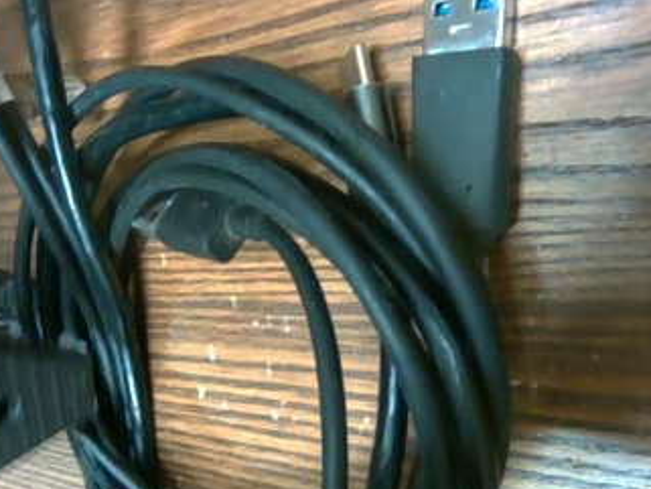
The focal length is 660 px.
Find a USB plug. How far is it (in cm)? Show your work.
Pixel: (469, 65)
Opposite edges: (415, 116), (518, 119)
Apparent size = √((518 - 415)² + (119 - 116)²) = 103 px
Actual size ≈ 1.5 cm
Depth = focal length · actual size / apparent size = 660 · 1.5 / 103 = 9.6 cm
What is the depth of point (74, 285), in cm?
14.3
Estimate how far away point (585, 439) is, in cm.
10.6
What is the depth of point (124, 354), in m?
0.149
